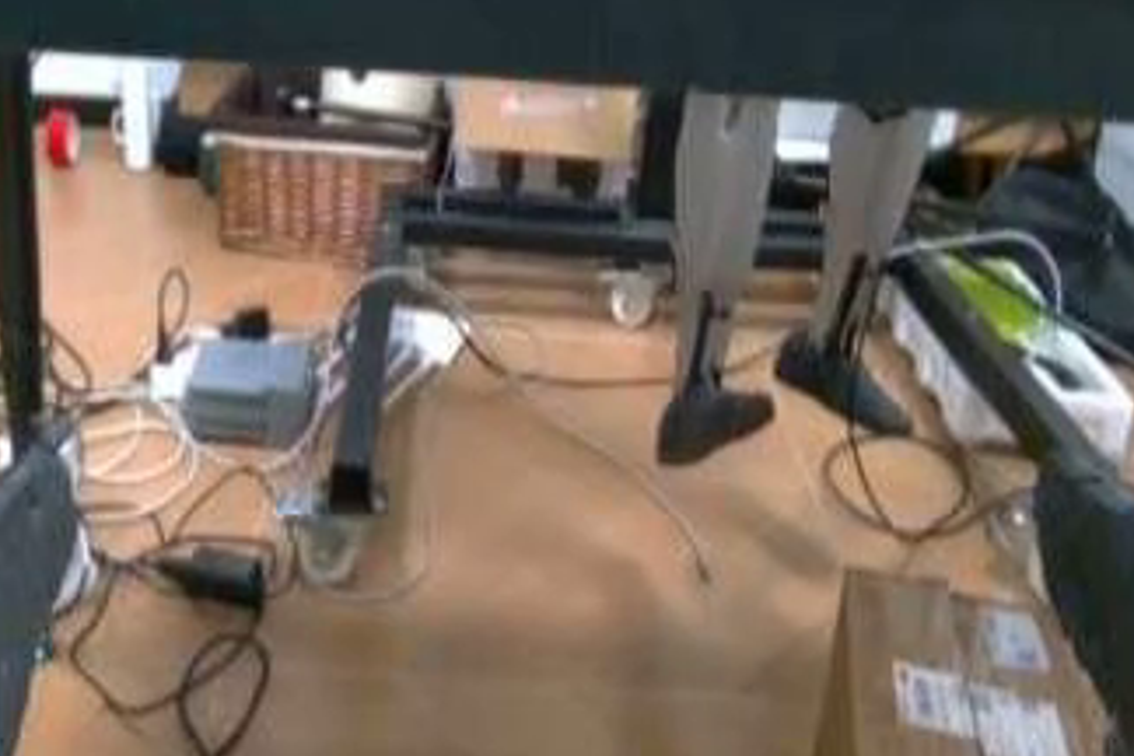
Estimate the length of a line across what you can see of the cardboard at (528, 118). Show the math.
Real size ~ 33.9 cm
Endpoints: (458, 114), (639, 126)
Apparent size = sqrt((639 - 458)**2 + (126 - 114)**2) = 181 px
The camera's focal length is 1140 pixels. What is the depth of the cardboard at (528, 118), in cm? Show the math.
Distance from the camera = focal length * real size / apparent size = 1140 * 33.9 / 181 = 213.5 cm
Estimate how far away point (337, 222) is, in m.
2.228
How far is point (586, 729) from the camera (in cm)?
129.5
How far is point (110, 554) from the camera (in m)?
1.492
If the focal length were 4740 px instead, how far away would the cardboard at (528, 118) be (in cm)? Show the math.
Distance from the camera = focal length * real size / apparent size = 4740 * 33.9 / 181 = 887.8 cm
